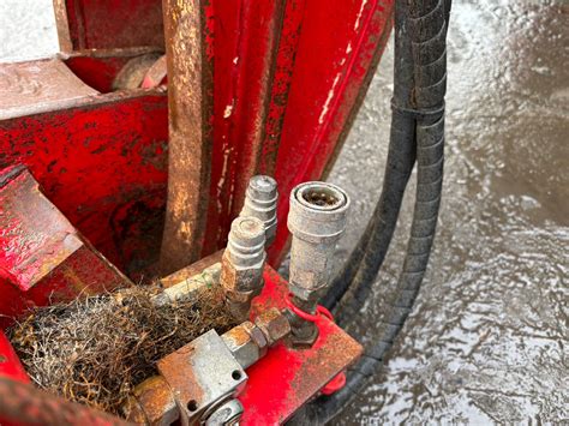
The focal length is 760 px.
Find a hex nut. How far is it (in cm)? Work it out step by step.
Location: (243, 345)
Opposite edges: (234, 328), (251, 364)
Apparent span = √((251 - 234)² + (364 - 328)²) = 40 px
Actual span ≈ 2.5 cm
Depth = focal length × actual span / apparent span = 760 × 2.5 / 40 = 47.5 cm
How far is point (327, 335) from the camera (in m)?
0.540
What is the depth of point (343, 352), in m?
0.530
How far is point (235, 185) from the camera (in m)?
0.599
